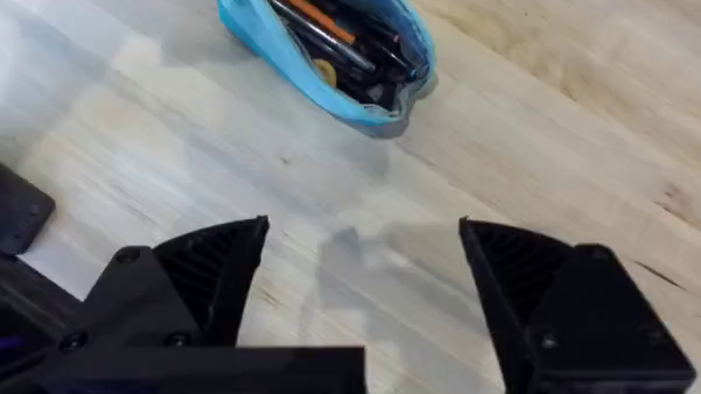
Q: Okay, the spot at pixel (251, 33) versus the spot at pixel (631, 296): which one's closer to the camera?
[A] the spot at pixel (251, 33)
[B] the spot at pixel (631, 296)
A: [B]
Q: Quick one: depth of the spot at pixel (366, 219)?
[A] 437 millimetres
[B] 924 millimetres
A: [A]
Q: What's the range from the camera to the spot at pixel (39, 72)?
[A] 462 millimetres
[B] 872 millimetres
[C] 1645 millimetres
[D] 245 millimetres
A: [A]
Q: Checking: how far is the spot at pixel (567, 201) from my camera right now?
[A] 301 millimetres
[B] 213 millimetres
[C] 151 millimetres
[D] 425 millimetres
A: [D]
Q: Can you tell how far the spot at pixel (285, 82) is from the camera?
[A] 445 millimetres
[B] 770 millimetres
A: [A]
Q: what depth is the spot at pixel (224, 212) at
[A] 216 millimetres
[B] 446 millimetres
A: [B]
